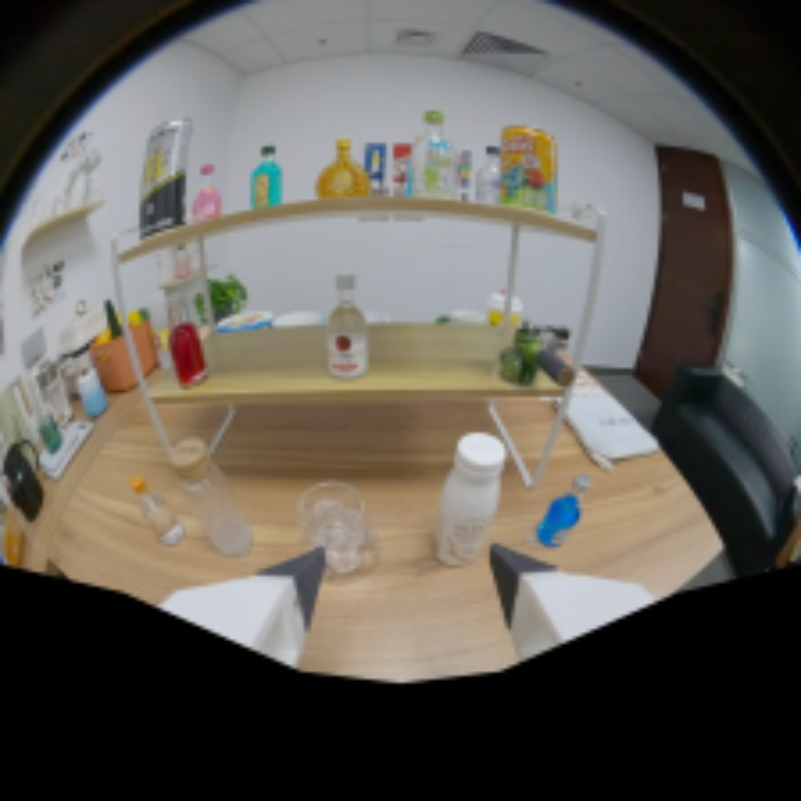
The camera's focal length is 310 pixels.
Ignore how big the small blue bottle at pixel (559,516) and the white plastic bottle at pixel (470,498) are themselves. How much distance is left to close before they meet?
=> 87 mm
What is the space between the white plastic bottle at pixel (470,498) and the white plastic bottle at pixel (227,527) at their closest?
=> 190 mm
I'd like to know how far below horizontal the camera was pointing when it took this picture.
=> 31 degrees
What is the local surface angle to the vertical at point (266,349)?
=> 89 degrees
